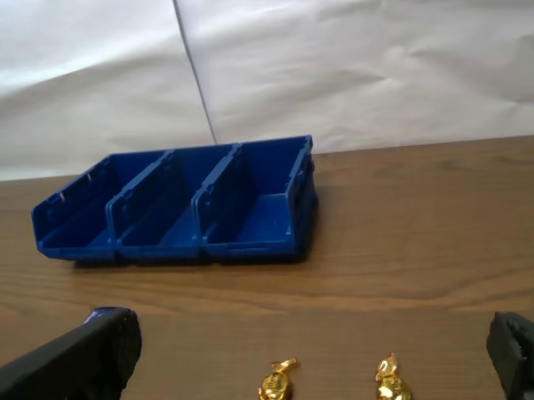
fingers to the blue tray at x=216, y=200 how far I'd put it at 322 mm.
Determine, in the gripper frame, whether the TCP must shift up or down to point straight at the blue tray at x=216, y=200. It's down in the gripper's frame.
